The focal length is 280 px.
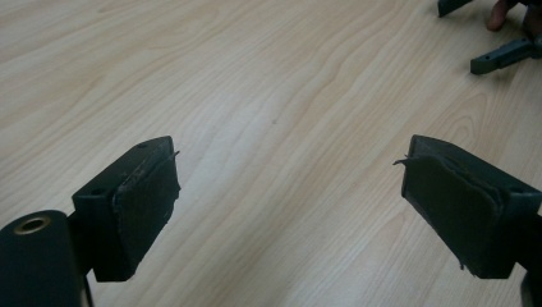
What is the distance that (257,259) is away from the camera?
170mm

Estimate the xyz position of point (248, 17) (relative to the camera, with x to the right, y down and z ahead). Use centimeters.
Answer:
(-2.2, -13.0, 26.3)

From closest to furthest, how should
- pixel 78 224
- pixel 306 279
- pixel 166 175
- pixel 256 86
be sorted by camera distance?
pixel 78 224
pixel 166 175
pixel 306 279
pixel 256 86

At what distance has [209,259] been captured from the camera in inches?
6.55

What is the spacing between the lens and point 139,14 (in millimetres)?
247

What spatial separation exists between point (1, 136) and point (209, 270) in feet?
0.537

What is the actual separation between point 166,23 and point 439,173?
0.250 m

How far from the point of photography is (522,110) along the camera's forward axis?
0.842 feet

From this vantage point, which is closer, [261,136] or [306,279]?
[306,279]

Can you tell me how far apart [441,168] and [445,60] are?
0.816ft

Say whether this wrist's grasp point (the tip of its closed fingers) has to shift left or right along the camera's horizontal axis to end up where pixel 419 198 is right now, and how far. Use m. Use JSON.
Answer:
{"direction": "right", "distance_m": 0.040}

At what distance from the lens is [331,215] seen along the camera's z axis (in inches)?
7.45

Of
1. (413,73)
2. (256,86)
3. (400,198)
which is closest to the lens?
(400,198)

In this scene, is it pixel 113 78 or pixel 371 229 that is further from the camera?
pixel 113 78

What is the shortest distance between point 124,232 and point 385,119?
214 millimetres

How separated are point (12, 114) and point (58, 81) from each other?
0.122 feet

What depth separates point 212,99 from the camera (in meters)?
0.218

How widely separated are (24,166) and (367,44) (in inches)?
11.45

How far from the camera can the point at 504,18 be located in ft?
0.991

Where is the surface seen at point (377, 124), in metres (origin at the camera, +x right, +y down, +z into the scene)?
(0.087, -0.024, 0.227)

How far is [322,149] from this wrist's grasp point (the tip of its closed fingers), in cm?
10.3

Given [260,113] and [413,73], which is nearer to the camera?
[260,113]

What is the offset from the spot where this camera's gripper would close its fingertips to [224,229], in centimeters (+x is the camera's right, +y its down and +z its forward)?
(-3.9, 4.6, 6.4)

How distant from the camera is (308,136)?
214 mm

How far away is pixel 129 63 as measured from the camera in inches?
8.76

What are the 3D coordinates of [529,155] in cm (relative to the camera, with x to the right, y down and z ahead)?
(22.0, 0.1, 23.4)

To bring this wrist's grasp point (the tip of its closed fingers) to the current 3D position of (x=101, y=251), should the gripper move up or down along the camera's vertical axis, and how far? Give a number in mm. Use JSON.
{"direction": "down", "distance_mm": 22}
